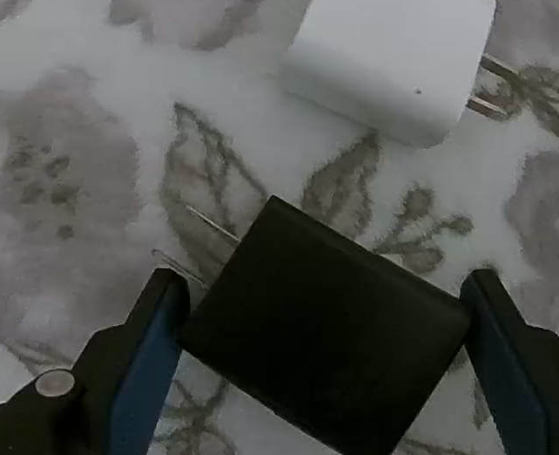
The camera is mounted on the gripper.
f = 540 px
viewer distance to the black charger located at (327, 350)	0.105 metres.
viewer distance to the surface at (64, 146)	0.133 metres.
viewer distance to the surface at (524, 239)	0.140 metres.
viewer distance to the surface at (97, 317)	0.132 metres.
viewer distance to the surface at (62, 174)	0.132 metres.
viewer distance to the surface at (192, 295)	0.134 metres.
